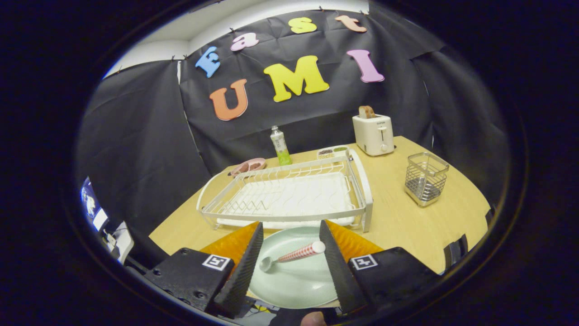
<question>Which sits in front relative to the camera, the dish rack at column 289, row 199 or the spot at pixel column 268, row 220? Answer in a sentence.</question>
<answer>The dish rack at column 289, row 199 and the spot at pixel column 268, row 220 differ in depth, and the closer of them is the spot at pixel column 268, row 220.</answer>
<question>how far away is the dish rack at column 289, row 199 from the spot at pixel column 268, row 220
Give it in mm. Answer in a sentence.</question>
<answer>The estimated distance from the dish rack at column 289, row 199 to the spot at pixel column 268, row 220 is 143 millimetres.</answer>
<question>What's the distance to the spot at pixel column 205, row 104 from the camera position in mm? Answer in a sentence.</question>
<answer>Measured from the camera, the spot at pixel column 205, row 104 is 844 millimetres away.</answer>
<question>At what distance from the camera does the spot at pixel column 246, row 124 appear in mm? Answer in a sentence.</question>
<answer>The depth of the spot at pixel column 246, row 124 is 889 millimetres.</answer>
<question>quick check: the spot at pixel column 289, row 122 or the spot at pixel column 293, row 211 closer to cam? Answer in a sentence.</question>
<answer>Looking at the spot at pixel column 289, row 122 and the spot at pixel column 293, row 211, the camera sits closer to the spot at pixel column 293, row 211.</answer>
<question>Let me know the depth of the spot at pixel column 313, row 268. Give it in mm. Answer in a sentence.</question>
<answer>Relative to the camera, the spot at pixel column 313, row 268 sits at a depth of 171 millimetres.</answer>
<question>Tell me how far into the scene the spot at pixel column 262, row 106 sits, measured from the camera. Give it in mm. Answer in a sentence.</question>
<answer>In camera coordinates, the spot at pixel column 262, row 106 has a depth of 832 millimetres.</answer>
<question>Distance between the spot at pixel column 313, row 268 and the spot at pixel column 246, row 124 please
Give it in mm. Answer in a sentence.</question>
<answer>Going straight from the spot at pixel column 313, row 268 to the spot at pixel column 246, row 124 covers 938 millimetres.</answer>
